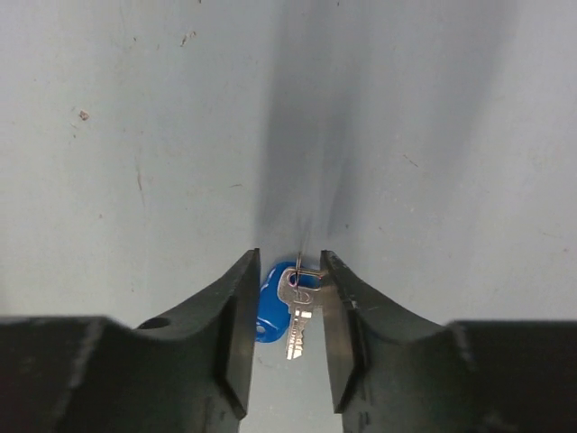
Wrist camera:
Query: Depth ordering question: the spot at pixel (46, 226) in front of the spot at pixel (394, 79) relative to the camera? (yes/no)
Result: no
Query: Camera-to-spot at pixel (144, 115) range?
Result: 6.0 inches
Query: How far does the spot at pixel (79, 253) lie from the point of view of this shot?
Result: 7.1 inches
